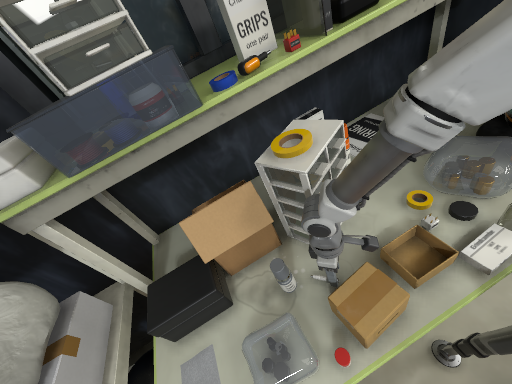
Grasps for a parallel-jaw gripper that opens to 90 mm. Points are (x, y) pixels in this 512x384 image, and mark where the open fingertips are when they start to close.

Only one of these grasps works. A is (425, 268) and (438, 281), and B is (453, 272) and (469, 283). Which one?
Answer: A

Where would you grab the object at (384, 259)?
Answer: [[429, 264], [442, 281]]

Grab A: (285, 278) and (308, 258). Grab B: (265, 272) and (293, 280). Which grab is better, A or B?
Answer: B

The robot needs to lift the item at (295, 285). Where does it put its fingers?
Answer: [[271, 278], [290, 265]]

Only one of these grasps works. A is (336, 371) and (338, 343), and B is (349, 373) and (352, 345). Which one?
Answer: A

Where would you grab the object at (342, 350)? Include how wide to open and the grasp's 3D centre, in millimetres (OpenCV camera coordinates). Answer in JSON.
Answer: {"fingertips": [[332, 363], [354, 354]], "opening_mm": 51, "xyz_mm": [188, 357, 451]}

